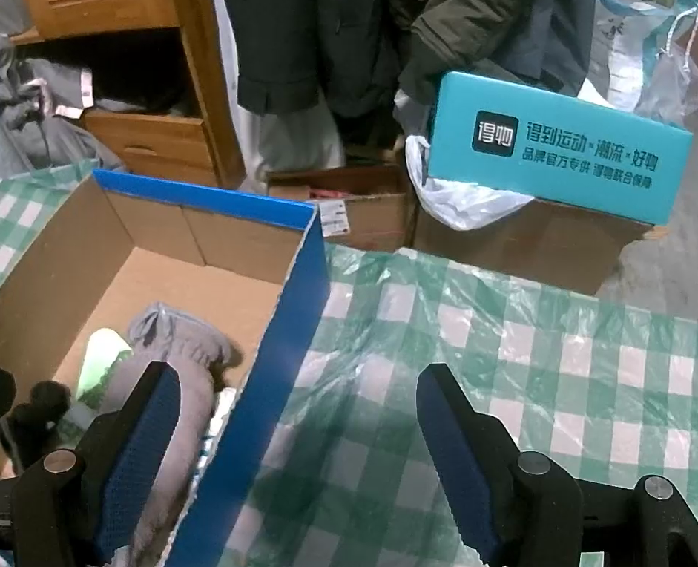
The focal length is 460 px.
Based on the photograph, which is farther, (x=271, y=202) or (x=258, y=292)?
(x=258, y=292)

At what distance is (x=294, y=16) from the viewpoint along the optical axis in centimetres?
51.7

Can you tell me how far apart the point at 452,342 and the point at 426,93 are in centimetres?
30.7

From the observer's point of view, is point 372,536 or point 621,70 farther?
point 621,70

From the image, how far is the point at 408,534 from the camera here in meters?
0.290

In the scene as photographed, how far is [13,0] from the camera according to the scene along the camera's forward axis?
69.5cm

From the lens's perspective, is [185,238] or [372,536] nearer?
[372,536]

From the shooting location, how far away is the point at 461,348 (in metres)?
0.371

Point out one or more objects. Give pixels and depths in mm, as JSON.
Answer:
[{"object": "green-and-white checked cloth", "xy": [578, 409], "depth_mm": 344}]

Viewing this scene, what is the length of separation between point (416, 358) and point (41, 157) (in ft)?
2.825

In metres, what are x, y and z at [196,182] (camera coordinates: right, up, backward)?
(-0.330, 0.221, -0.945)

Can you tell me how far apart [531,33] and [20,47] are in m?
1.112

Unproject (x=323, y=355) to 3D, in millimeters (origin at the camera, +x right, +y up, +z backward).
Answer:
(-20, -59, -369)

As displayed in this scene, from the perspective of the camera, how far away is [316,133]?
855mm

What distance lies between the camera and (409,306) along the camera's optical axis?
0.377 meters

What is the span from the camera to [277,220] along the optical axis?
33.6 centimetres

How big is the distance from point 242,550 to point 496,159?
48.8cm

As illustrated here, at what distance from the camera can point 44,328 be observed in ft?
1.125
